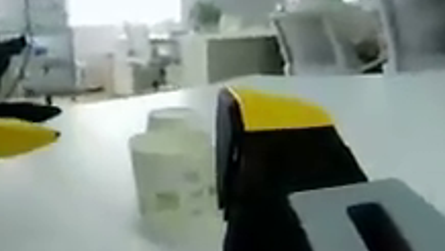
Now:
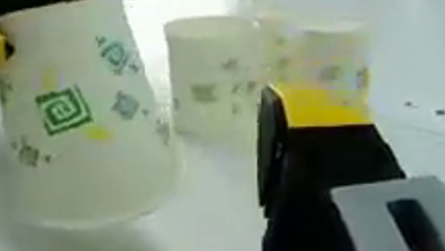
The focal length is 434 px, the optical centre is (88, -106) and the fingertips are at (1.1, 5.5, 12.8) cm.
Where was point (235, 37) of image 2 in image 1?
[197, 152]
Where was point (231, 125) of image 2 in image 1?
[192, 226]
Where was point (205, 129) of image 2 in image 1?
[168, 232]
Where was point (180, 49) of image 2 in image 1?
[144, 163]
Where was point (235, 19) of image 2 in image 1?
[197, 133]
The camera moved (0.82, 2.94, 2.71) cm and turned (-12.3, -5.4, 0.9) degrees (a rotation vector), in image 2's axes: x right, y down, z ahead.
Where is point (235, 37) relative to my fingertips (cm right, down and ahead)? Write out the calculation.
Same point in image 1: (197, 152)
Lens distortion: too large to triangulate
Depth ≈ 26.7 cm
Right of the camera ≈ 9.8 cm
Down from the camera ≈ 9.6 cm
Offset = (right, down, depth) - fingertips = (9.8, 9.6, 26.7) - (1.1, 5.5, 12.8) = (8.7, 4.1, 13.9) cm
Would the fingertips close on that exact spot? no
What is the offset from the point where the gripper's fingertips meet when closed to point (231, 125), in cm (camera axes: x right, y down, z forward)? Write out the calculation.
Same point in image 1: (192, 226)
Lens distortion: too large to triangulate
Depth ≈ 26.9 cm
Right of the camera ≈ 10.3 cm
Down from the camera ≈ 16.7 cm
Offset = (right, down, depth) - fingertips = (10.3, 16.7, 26.9) - (1.1, 5.5, 12.8) = (9.2, 11.2, 14.1) cm
Would the fingertips close on that exact spot? no
